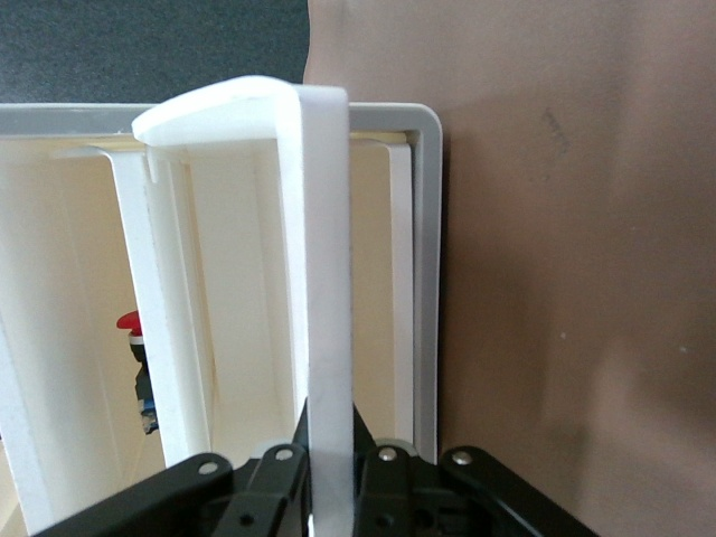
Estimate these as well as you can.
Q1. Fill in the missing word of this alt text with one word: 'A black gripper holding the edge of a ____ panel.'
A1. White

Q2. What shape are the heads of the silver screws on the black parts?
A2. Round

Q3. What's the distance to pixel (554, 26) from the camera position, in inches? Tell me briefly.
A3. Maybe 5.9 inches.

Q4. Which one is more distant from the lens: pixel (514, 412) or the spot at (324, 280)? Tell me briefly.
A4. It's pixel (514, 412).

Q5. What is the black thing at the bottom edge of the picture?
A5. A robot gripper

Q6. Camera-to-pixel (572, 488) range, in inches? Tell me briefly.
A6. Roughly 6.4 inches.

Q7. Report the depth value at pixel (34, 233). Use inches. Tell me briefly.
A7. Its depth is about 8.7 inches.

